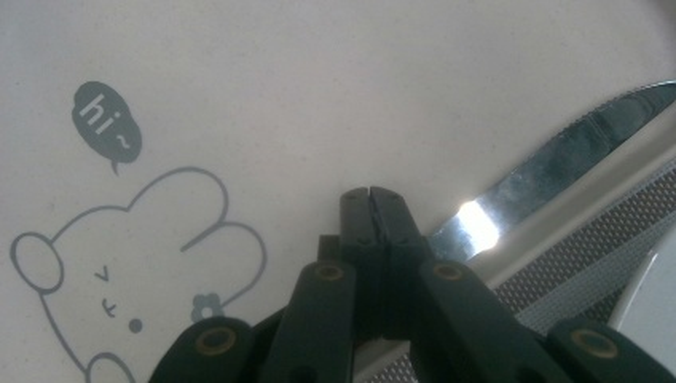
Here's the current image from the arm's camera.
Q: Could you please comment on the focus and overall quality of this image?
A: The image is a little soft and grainy, with a bright glare spot on the shiny metal.
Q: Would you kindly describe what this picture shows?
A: A dark gripper is positioned by a shiny metal knife on a pale surface printed with a grey cartoon animal and a speech bubble saying "hi~", with a woven grey strip at the lower right.
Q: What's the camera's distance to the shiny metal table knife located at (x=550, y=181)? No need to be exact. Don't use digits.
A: twelve centimetres
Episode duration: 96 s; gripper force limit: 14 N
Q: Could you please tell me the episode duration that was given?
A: The episode duration given is 96 s.
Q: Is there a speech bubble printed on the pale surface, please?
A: Yes, there is.
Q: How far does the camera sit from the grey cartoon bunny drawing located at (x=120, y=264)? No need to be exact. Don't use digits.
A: twelve centimetres
